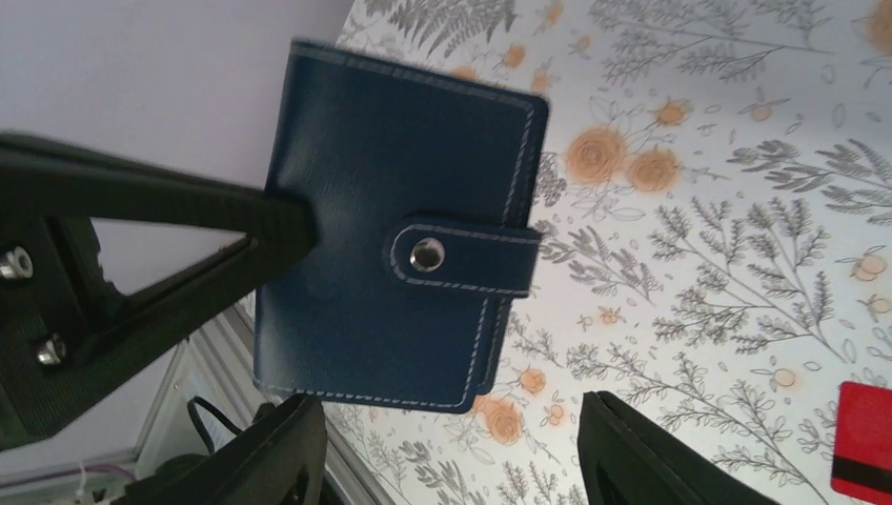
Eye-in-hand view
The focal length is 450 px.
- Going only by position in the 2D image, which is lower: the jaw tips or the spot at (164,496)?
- The spot at (164,496).
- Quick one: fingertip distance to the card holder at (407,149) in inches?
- 2.9 inches.
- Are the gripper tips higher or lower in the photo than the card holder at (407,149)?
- Lower.
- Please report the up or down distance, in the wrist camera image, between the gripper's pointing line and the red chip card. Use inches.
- 4.1 inches down.
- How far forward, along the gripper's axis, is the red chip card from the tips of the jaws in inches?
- 3.4 inches.
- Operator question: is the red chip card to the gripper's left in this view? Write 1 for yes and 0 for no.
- 0
